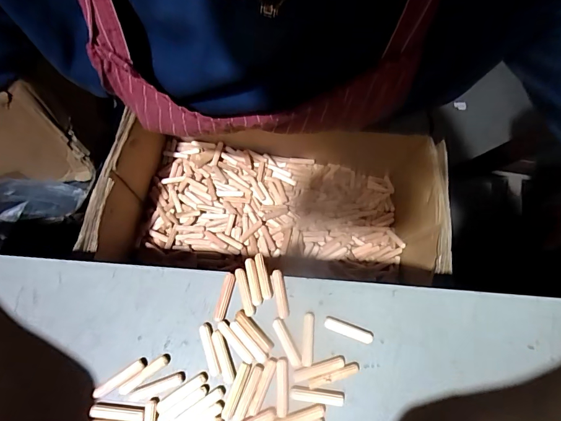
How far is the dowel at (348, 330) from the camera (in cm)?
22.0
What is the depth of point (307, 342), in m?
0.214
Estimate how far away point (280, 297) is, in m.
0.224
